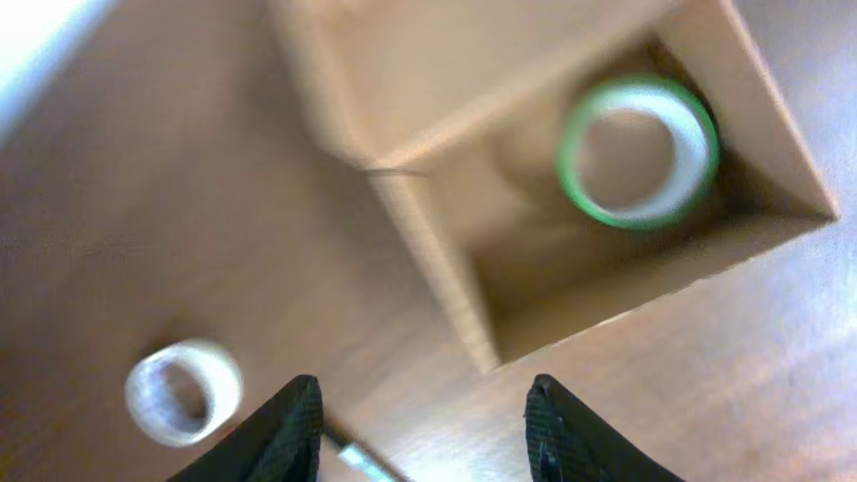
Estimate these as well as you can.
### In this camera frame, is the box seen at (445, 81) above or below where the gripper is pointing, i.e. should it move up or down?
up

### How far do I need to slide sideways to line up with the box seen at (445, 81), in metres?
right by 0.009

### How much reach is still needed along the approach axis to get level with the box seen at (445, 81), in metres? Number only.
0.184

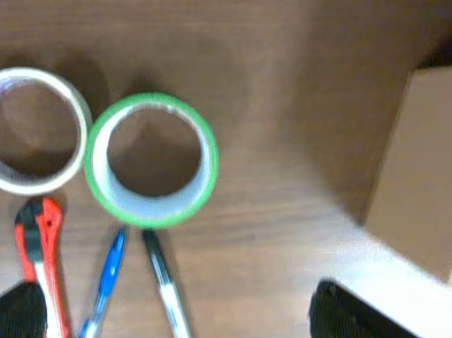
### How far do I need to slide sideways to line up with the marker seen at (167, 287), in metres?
left by 0.012

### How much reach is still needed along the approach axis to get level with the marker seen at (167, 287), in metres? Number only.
0.162

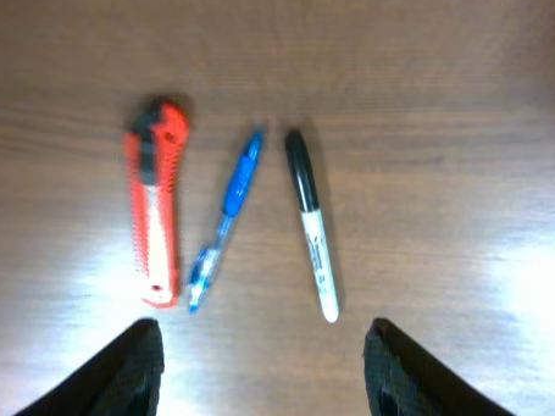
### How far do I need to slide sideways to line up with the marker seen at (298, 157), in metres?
right by 0.018

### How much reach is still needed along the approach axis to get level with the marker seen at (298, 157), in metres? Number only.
0.152

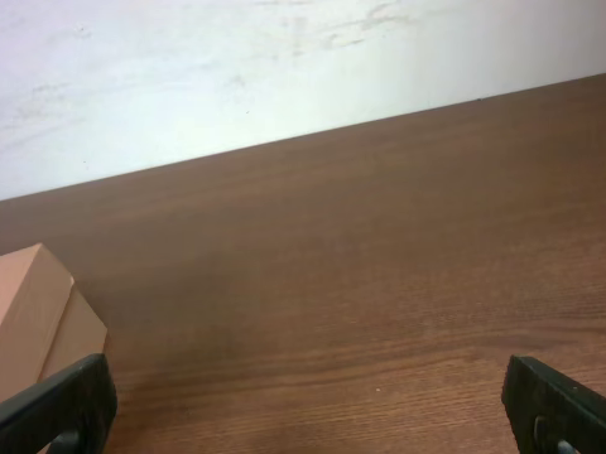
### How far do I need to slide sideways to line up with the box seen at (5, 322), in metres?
left by 0.179

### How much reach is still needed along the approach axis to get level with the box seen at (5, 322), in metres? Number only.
0.118

